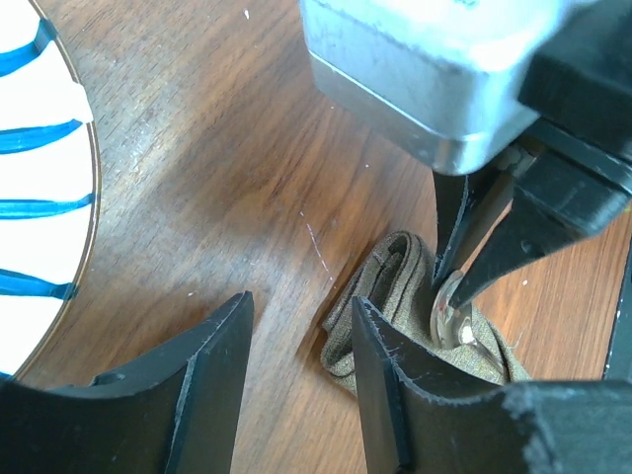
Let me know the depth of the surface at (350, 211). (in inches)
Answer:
8.3 in.
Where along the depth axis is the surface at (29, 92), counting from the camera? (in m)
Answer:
0.126 m.
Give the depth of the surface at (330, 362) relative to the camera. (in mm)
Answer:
177 mm.
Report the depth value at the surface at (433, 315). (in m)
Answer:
0.200 m.
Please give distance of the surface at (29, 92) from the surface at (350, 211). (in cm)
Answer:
14.5 cm.
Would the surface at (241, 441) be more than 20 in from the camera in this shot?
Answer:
No.
